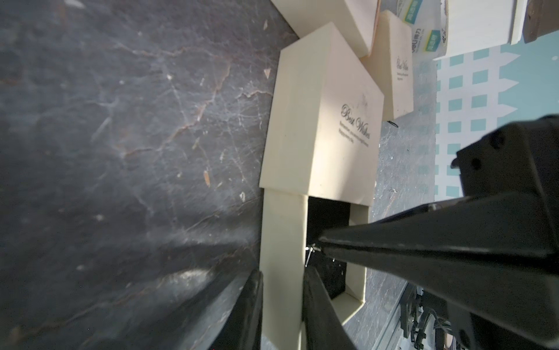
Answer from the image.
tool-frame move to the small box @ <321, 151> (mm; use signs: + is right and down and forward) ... [20, -52, 28]
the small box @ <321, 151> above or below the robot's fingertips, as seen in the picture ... above
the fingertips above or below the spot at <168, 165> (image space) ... below
